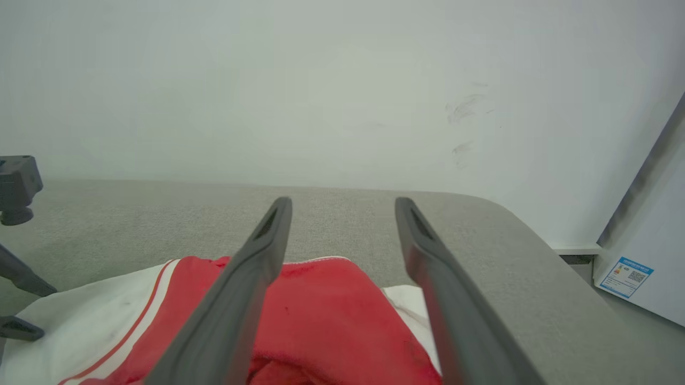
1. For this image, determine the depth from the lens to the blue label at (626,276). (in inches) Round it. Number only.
25
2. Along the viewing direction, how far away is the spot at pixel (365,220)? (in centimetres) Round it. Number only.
36
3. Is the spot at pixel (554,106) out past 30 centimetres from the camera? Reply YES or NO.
YES
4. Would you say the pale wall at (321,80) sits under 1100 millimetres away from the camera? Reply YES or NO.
YES
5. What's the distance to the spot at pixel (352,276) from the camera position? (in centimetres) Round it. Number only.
22
